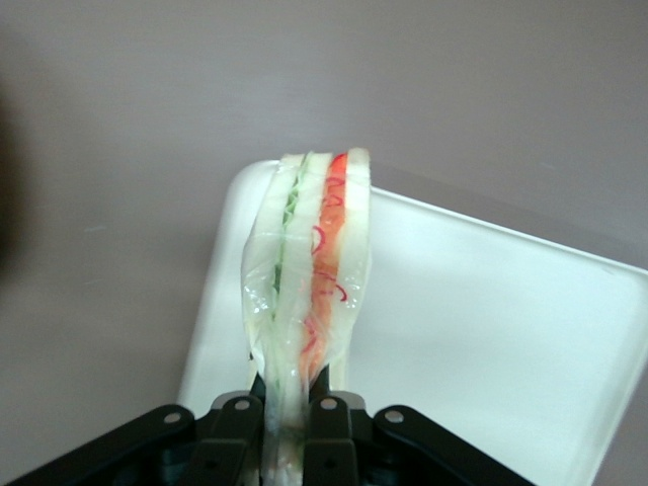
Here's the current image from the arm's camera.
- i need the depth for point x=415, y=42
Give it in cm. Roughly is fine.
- Point x=415, y=42 sits about 30 centimetres away.
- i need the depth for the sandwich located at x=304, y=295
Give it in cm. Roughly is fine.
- The sandwich located at x=304, y=295 sits about 14 centimetres away.
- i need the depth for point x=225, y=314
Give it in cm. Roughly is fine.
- Point x=225, y=314 sits about 32 centimetres away.
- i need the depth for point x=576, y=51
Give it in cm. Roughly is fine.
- Point x=576, y=51 sits about 31 centimetres away.
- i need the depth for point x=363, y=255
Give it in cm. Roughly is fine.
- Point x=363, y=255 sits about 15 centimetres away.
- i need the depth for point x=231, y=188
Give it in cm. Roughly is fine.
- Point x=231, y=188 sits about 31 centimetres away.
